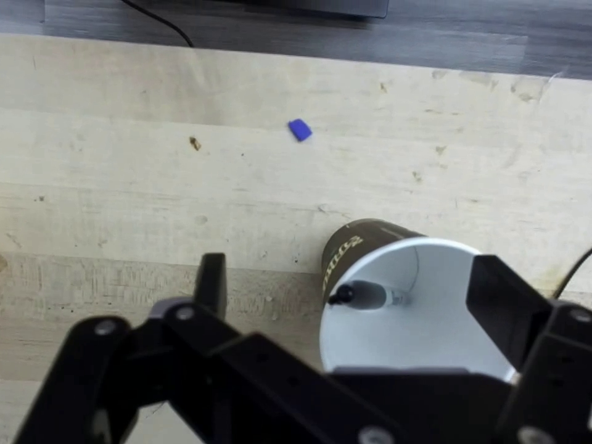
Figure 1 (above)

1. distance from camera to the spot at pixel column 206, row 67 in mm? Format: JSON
{"answer_mm": 271}
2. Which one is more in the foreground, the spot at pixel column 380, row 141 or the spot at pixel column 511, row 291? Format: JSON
{"answer": "spot at pixel column 511, row 291"}
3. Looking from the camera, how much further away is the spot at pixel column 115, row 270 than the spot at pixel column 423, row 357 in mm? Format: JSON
{"answer_mm": 61}
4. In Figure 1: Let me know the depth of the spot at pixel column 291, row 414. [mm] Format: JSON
{"answer_mm": 76}
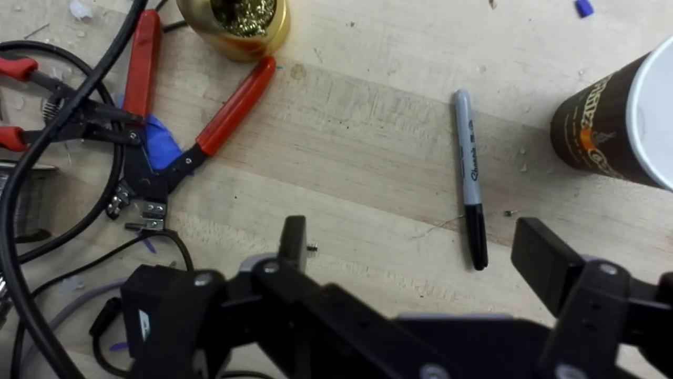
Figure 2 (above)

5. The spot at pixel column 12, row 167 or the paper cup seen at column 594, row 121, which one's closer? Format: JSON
{"answer": "paper cup seen at column 594, row 121"}
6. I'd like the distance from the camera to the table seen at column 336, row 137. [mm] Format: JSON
{"answer_mm": 298}
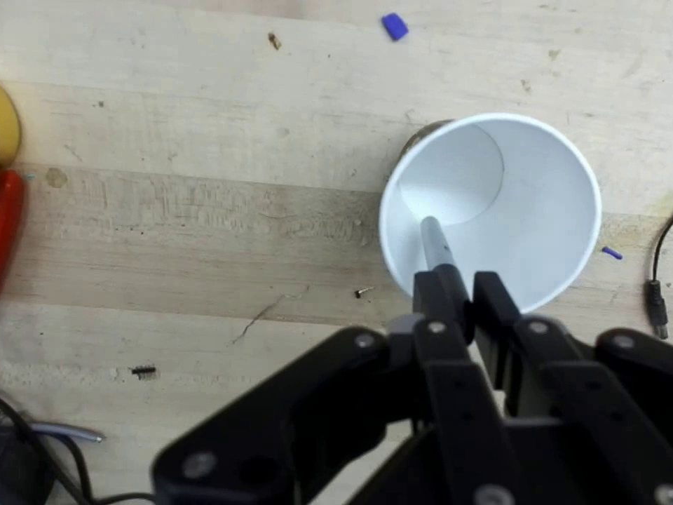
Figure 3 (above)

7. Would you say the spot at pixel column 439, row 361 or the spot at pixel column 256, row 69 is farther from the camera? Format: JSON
{"answer": "spot at pixel column 256, row 69"}
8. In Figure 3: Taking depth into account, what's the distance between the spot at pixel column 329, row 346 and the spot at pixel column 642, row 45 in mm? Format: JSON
{"answer_mm": 271}
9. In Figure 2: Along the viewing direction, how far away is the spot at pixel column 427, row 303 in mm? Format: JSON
{"answer_mm": 303}
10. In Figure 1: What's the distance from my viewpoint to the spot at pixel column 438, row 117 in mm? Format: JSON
{"answer_mm": 289}
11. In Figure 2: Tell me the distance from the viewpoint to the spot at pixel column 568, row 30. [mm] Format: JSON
{"answer_mm": 285}
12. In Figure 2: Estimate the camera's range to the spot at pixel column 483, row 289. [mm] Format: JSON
{"answer_mm": 300}
